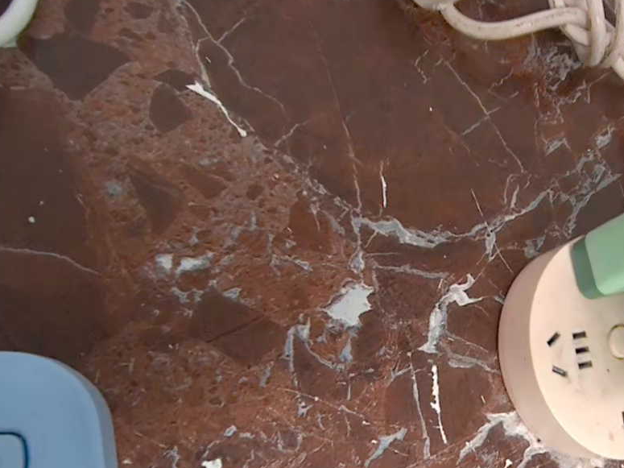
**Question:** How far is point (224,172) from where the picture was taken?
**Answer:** 9.5 inches.

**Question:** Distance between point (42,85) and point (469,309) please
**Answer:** 7.1 inches.

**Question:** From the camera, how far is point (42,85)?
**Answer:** 9.4 inches.

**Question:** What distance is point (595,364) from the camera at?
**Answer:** 8.4 inches.

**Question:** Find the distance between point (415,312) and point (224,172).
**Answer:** 3.7 inches.

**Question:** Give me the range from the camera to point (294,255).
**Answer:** 9.3 inches.

